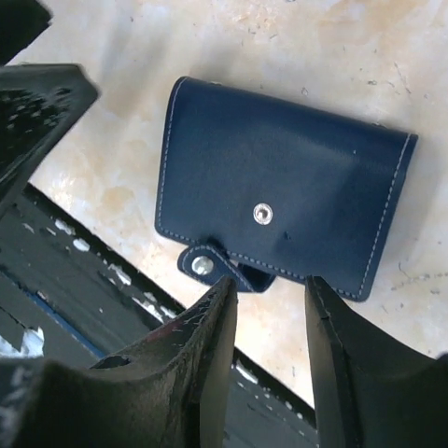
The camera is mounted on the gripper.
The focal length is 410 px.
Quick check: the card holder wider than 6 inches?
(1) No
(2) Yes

1

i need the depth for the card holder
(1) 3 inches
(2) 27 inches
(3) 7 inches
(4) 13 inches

3

